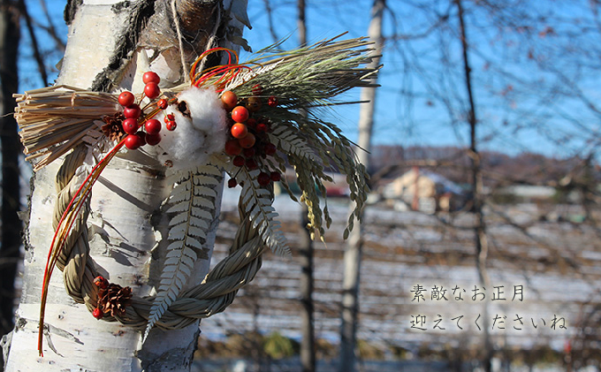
Q: How far does the dried fern leaf seen at 186,231 extend at its longest? Report lengths in inches. Just the number.
A: 6.3
Q: How far does the cluster of red berries seen at 249,134 extend at its longest? Report lengths in inches. Just the number.
A: 3.3
Q: i wonder if the cluster of red berries seen at 249,134 is wider than 4 inches
A: No.
